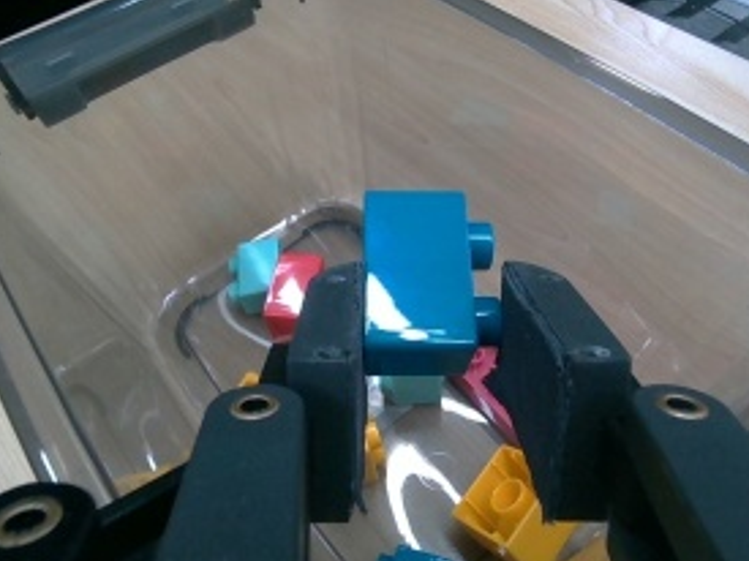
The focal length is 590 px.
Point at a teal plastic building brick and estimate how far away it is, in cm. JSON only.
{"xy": [257, 257], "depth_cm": 27.2}
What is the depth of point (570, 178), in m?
0.19
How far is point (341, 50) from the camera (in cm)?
24.6
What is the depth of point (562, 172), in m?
0.19
